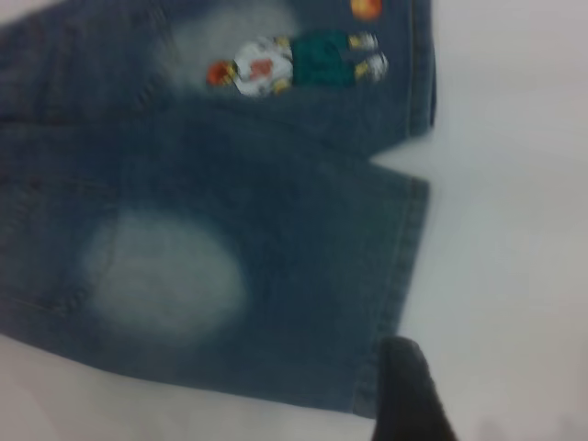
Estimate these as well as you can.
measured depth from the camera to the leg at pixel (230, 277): 0.444 metres
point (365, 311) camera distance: 0.411 metres
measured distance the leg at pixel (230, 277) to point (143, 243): 0.083 metres
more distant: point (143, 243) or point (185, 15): point (185, 15)
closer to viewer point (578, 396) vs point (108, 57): point (578, 396)
